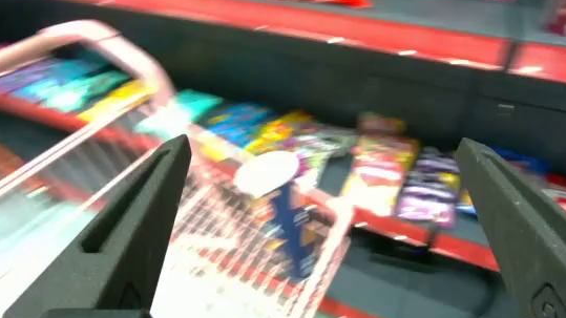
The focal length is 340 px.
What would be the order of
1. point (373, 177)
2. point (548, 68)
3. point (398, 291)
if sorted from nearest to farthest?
point (548, 68) → point (373, 177) → point (398, 291)

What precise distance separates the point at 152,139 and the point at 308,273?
613 mm

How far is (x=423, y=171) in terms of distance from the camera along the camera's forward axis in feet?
2.611

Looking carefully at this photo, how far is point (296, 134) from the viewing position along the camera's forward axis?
91.5 cm

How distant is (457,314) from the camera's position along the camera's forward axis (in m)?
0.942

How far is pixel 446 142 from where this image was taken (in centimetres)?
87.7

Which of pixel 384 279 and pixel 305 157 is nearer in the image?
pixel 305 157

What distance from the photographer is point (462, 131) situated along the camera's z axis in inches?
32.98

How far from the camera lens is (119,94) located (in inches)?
42.98

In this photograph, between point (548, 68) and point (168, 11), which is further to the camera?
point (168, 11)

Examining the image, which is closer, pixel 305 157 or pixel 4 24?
pixel 305 157

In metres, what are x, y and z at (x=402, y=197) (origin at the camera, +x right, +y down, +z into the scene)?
(0.265, 0.086, 0.741)

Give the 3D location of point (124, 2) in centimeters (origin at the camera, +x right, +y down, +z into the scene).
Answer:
(-30.7, -30.5, 68.2)

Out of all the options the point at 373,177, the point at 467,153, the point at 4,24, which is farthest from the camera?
the point at 4,24

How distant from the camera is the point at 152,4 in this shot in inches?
25.84

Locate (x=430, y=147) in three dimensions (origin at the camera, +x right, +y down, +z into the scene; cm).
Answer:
(38.0, -3.0, 86.2)

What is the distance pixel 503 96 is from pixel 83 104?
114.8 cm

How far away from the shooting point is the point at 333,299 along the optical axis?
98.6cm

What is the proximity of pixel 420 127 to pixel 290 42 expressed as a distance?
16.01 inches

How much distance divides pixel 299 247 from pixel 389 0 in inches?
15.82

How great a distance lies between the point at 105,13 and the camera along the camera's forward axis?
110.5 cm

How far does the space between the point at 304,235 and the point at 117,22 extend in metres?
1.005

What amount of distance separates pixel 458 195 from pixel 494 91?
0.249 meters
